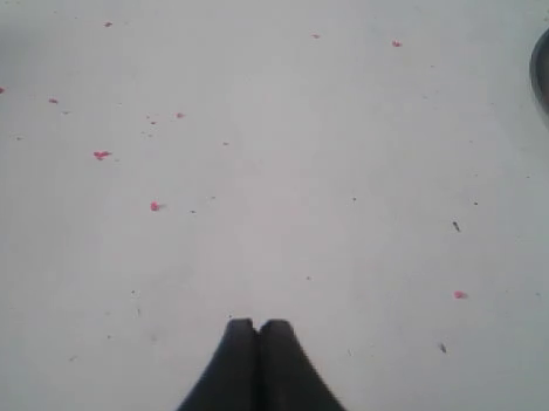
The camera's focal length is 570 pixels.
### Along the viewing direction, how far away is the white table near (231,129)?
about 14.7 inches

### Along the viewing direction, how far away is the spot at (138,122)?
about 14.9 inches

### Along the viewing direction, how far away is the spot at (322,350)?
about 10.2 inches

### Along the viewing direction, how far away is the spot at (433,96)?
about 15.6 inches

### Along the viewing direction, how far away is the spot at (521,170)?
about 13.6 inches

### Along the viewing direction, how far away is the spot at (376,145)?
about 14.2 inches

